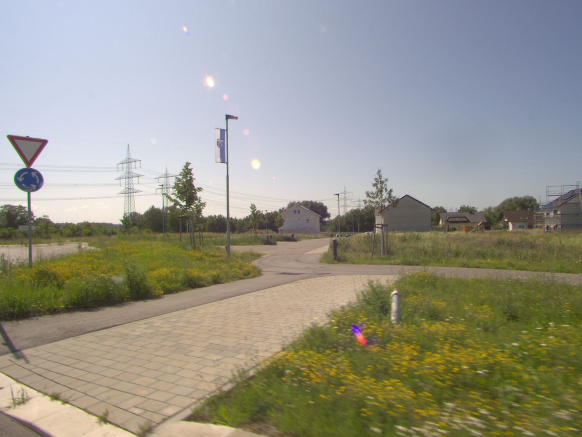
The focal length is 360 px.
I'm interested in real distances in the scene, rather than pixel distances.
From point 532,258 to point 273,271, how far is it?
1246cm

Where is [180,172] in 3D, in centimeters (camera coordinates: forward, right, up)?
(1866, -560, 223)

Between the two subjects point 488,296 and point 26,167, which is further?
point 26,167

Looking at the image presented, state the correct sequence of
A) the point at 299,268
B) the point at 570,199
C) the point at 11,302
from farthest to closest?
the point at 570,199 > the point at 299,268 > the point at 11,302

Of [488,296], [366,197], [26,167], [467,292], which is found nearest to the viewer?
[488,296]

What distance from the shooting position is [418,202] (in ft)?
256

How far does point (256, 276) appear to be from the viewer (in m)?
12.6

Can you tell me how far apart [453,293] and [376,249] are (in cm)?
1451

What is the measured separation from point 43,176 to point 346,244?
59.6 ft

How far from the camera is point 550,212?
7096cm

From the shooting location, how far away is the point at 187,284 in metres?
9.69

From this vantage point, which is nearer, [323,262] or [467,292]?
[467,292]

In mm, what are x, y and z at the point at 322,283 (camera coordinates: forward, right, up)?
(10074, 893, -1752)

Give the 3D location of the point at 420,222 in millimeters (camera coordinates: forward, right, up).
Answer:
(77659, 28075, -879)

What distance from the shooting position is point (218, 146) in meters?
16.6

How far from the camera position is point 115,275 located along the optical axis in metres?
8.57

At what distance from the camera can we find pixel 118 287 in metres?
7.65

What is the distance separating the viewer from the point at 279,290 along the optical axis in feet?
29.3

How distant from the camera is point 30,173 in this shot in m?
9.52

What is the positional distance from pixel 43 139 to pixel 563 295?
41.1ft

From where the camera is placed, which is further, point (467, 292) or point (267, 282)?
point (267, 282)

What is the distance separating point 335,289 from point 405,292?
1.89 m

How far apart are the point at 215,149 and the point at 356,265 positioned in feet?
26.3
